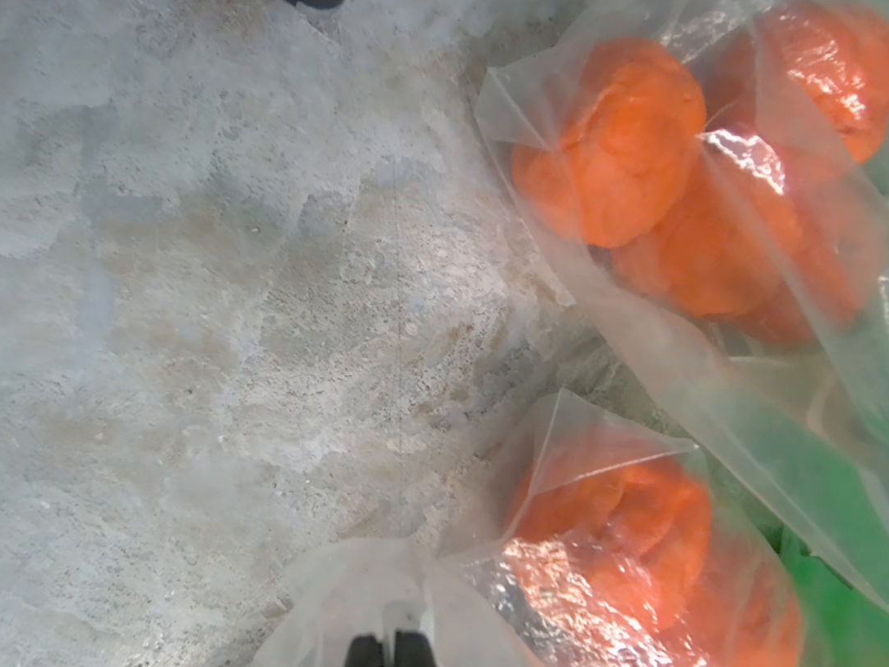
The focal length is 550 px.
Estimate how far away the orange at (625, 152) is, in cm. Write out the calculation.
Real size ≈ 4.8 cm
Edge pixels: (571, 109), (679, 195)
Apparent size = sqrt((679 - 571)^2 + (195 - 109)^2) = 138 px
Distance = focal length * real size / apparent size = 550 * 4.8 / 138 = 19.1 cm
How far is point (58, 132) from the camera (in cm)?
17.3
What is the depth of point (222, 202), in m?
0.19
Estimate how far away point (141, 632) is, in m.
0.19
